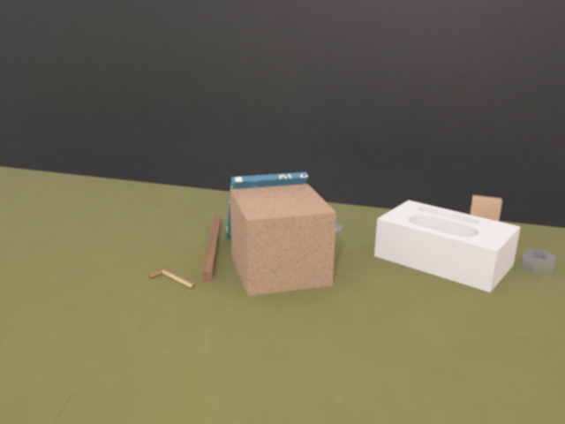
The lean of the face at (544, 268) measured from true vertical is 0 deg.
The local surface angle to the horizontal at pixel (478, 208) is 90 deg.
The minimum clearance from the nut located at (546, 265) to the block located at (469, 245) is 0.009 metres.
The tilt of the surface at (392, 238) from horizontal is 90 deg.
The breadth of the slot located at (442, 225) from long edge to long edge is 0.038 metres.
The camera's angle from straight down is 69 deg.
